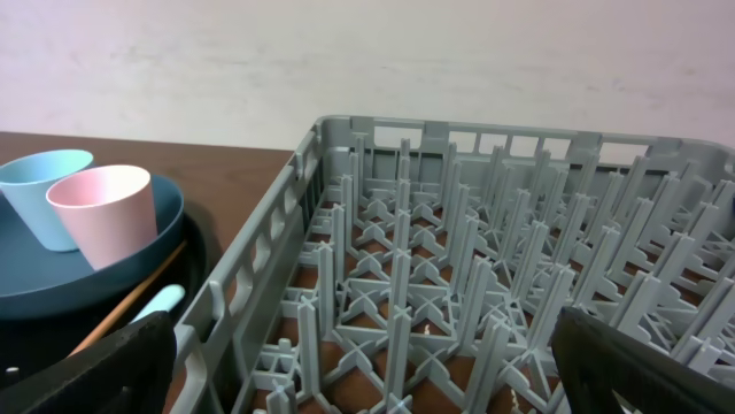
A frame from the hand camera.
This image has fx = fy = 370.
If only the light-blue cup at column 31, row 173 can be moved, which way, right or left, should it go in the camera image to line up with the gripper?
Right.

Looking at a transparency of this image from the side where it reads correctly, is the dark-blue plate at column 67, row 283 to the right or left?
Left.

